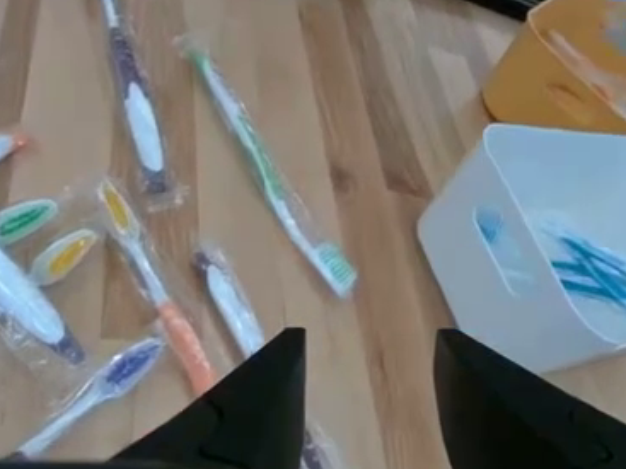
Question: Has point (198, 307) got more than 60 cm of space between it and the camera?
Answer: nope

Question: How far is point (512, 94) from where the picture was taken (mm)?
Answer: 469 mm

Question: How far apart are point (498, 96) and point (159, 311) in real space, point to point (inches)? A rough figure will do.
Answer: 14 in

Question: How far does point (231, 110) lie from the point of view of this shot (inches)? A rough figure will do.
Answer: 13 in

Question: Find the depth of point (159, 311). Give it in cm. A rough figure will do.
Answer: 26 cm

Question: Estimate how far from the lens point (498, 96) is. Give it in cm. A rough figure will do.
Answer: 48 cm

